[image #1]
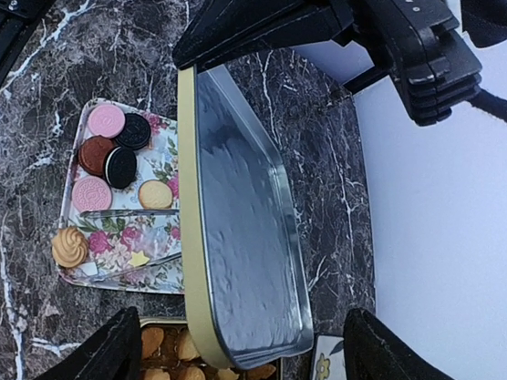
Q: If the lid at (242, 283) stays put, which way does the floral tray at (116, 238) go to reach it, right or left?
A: right
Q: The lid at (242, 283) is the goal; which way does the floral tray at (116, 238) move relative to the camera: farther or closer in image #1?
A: closer
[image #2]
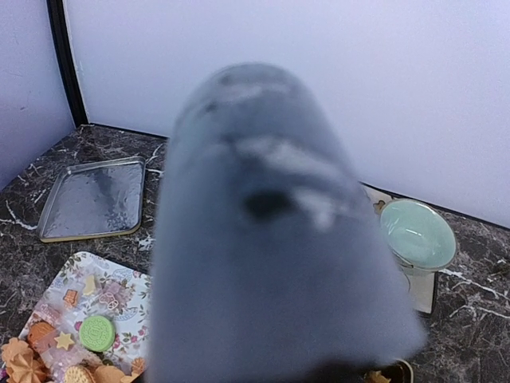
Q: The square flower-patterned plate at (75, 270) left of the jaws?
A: yes
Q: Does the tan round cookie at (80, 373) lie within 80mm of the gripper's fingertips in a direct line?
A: yes
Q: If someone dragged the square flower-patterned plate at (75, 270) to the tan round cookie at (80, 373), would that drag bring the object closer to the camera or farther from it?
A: closer
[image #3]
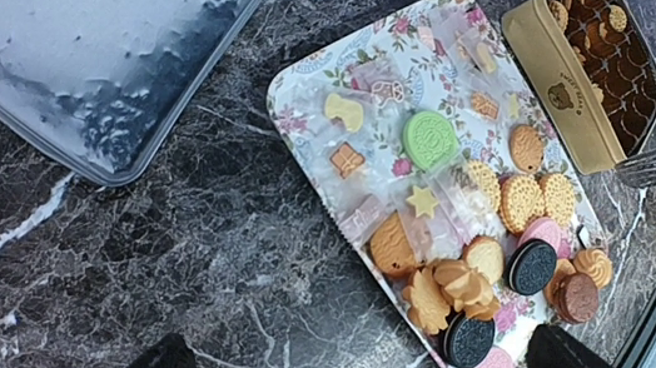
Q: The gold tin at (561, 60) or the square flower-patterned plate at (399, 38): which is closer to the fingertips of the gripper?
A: the square flower-patterned plate
